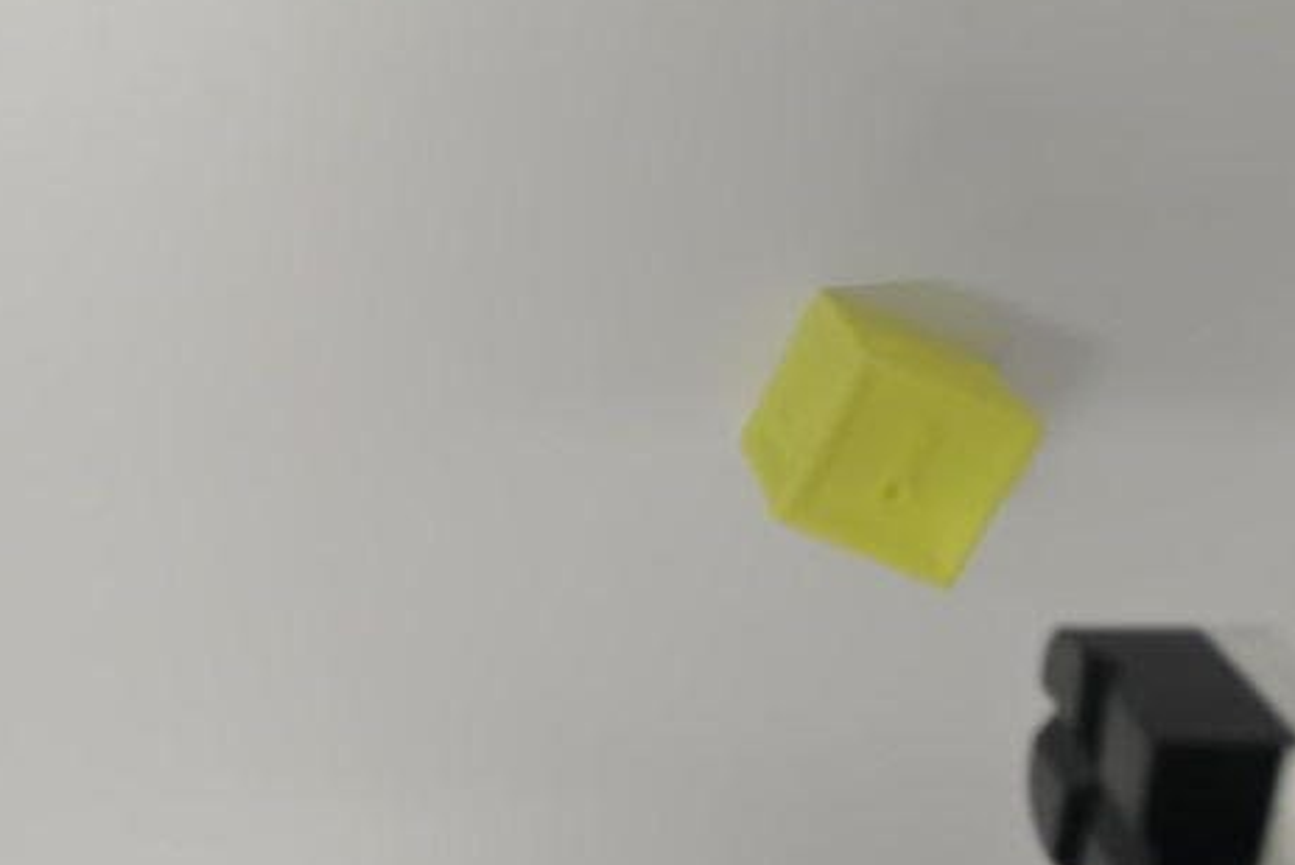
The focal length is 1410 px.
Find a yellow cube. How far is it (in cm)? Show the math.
Position in the image: (893, 438)
Edge pixels: (770, 381), (1000, 503)
Span in pixels = √((1000 - 770)² + (503 - 381)²) = 260 px
True span ≈ 7.1 cm
Distance from the camera = focal length · true span / span in pixels = 1410 · 7.1 / 260 = 38.5 cm
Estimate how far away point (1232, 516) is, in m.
0.447
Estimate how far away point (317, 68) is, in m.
0.398
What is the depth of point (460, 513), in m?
0.441
